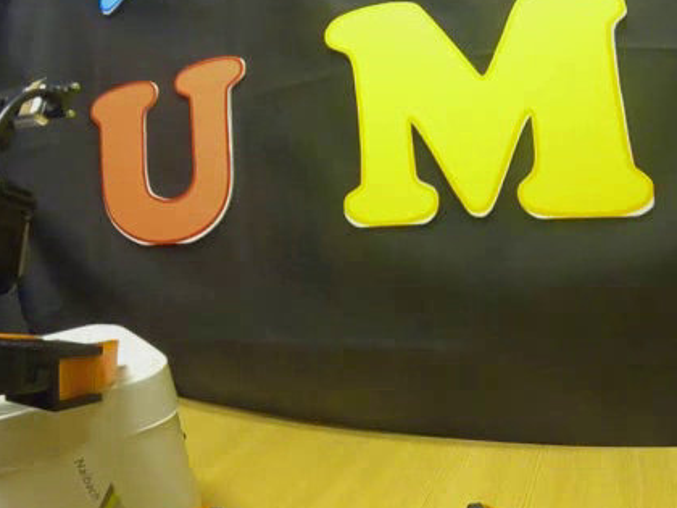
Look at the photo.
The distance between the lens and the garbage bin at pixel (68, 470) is 30.9 centimetres.
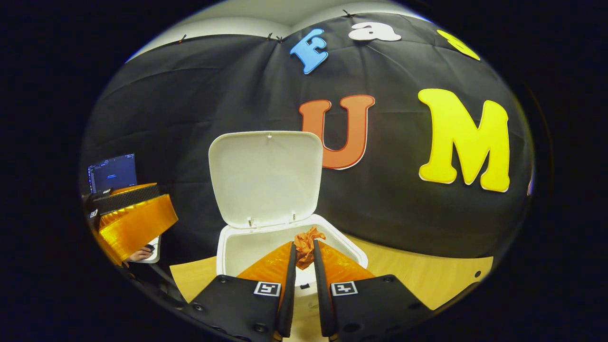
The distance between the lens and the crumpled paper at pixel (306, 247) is 12.7 centimetres.
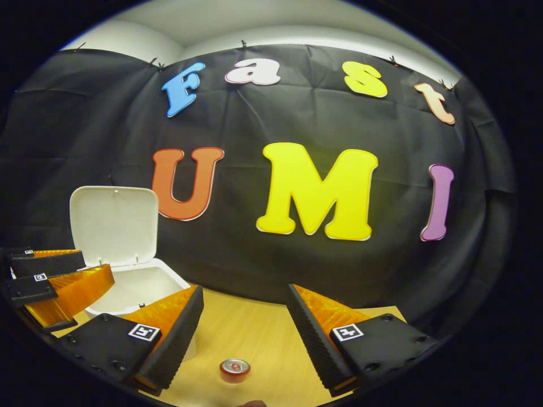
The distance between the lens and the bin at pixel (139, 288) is 30.1 centimetres.
